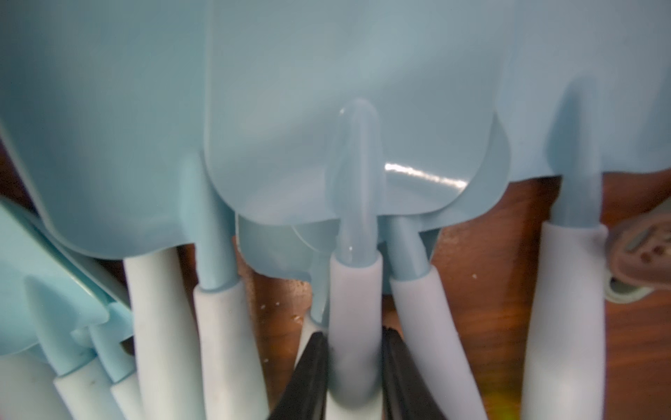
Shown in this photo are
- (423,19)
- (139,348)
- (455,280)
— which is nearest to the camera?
(423,19)

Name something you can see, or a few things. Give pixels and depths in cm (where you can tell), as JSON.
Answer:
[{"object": "aqua shovel", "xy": [355, 225]}, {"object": "table", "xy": [472, 273], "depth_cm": 10.7}]

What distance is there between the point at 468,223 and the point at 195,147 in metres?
0.109

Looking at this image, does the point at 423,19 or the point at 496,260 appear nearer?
the point at 423,19

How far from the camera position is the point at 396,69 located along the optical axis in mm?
71

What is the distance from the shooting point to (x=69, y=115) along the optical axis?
0.073 metres

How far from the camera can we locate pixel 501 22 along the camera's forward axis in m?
0.069

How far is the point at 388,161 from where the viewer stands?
7.7cm

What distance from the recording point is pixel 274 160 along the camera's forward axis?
76mm

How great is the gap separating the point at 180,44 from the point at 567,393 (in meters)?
0.176

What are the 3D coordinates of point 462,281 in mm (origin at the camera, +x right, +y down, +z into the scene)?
(57, 31, 109)

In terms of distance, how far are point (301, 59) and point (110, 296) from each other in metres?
0.122

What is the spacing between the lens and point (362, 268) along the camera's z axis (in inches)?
2.93

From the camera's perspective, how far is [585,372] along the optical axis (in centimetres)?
8.6

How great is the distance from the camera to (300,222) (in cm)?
8.1

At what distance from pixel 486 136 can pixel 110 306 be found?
163mm

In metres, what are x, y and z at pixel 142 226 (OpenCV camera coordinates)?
(-0.070, 0.005, 0.083)

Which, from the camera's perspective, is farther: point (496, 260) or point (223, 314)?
point (496, 260)
